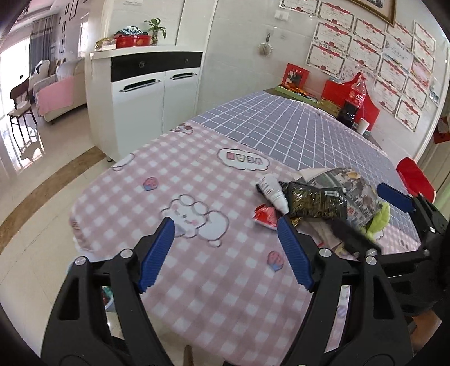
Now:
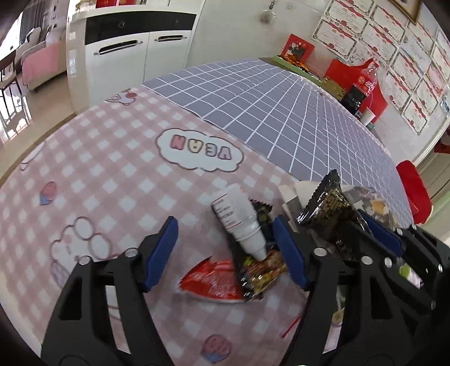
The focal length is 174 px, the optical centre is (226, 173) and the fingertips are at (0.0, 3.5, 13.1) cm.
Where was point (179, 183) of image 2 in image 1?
[238, 176]
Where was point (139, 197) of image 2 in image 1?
[218, 183]
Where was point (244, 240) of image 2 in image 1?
[275, 200]
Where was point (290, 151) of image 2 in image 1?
[297, 158]
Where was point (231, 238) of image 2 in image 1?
[269, 202]
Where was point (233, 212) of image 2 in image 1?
[269, 185]
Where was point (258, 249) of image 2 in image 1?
[283, 206]
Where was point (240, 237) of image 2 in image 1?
[273, 199]
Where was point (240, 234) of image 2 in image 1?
[273, 197]
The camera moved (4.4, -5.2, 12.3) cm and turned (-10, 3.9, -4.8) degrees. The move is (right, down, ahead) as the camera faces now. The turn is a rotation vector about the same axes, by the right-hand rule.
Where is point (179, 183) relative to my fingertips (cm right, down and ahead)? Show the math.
Same point in image 1: (238, 176)
Lens distortion: small
Without the rotation = (238, 176) rotated by (10, -3.9, 4.8) degrees = (227, 146)
Parallax in x = 227 - 179 = 48 px
Pixels from centre = 227 - 226 = 1 px
Depth = (focal length * move right - pixels from centre * move ahead) / parallax = (174 * 4.4 - 1 * 12.3) / 48 = (765.6 - 12.3) / 48 = 753.3 / 48 = 15.7 cm
Right of the camera = (x - centre x) * depth / focal length = (179 - 226) * 15.7 / 174 = -4.2 cm
Down from the camera = (y - centre y) * depth / focal length = (183 - 173) * 15.7 / 174 = 0.9 cm
From the fingertips = (right, down, depth) - fingertips = (-4.2, 0.9, 15.7) - (0.0, 3.5, 13.1) = (-4.2, -2.6, 2.6) cm
Is that point where the fingertips would close? no
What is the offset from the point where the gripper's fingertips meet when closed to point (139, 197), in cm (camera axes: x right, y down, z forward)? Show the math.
Same point in image 1: (218, 183)
Lens distortion: too large to triangulate
Depth ~ 13.2 cm
Right of the camera ~ -7.2 cm
Down from the camera ~ 2.0 cm
From the fingertips = (right, down, depth) - fingertips = (-7.2, 2.0, 13.2) - (0.0, 3.5, 13.1) = (-7.2, -1.5, 0.1) cm
Is that point where the fingertips would close? no
